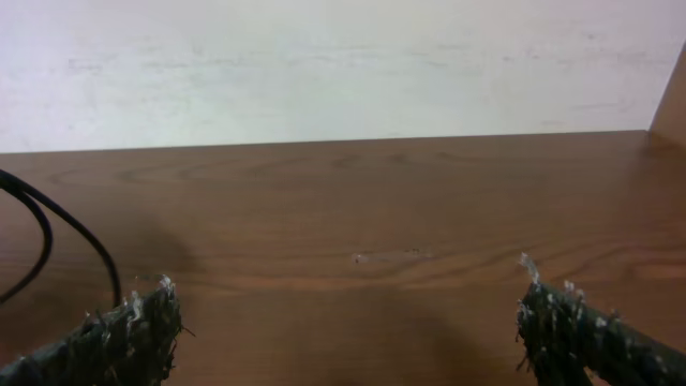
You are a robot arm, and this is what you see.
Prompt: What distance is the spot at pixel (366, 35) from the camera at in inches? Just the number.
Response: 21.1

Prompt: How far away from the viewer does the spot at pixel (262, 216) sit in inches? Just the number.
Response: 16.9

Prompt: What's the depth to the spot at pixel (668, 273) in inches? Just the number.
Response: 12.9

Prompt: Pick the nearer of the spot at pixel (607, 120) and the spot at pixel (556, 225).
Response: spot at pixel (556, 225)

Prompt: Report the depth value at the spot at pixel (226, 99). (Unit: inches) Just the number.
Response: 22.8

Prompt: Along the viewing direction, how far away is the spot at pixel (579, 320) in inches? Just the number.
Response: 2.9

Prompt: How far does the spot at pixel (579, 320) sit from the spot at pixel (262, 216) in inches? Just the number.
Response: 15.2

